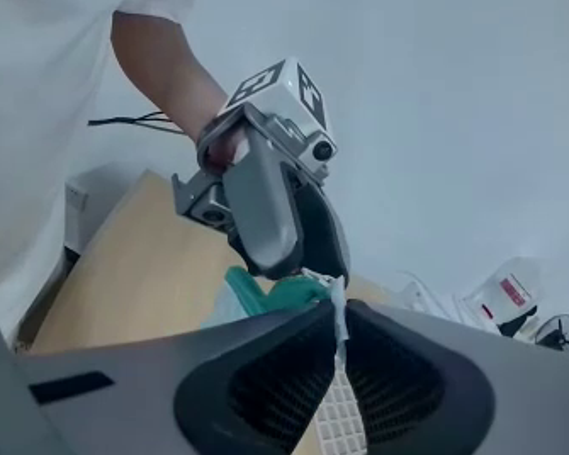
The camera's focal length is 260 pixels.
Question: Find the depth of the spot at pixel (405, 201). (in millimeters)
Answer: Roughly 897 mm.

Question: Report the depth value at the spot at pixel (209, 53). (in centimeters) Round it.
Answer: The depth is 57 cm.

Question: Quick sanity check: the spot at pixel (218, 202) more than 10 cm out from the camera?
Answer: Yes.

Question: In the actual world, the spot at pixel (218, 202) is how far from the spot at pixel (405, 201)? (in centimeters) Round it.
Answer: 86 cm

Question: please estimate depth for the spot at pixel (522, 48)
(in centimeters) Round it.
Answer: 50 cm, roughly.

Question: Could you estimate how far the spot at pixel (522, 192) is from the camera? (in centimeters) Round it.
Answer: Depth: 92 cm.

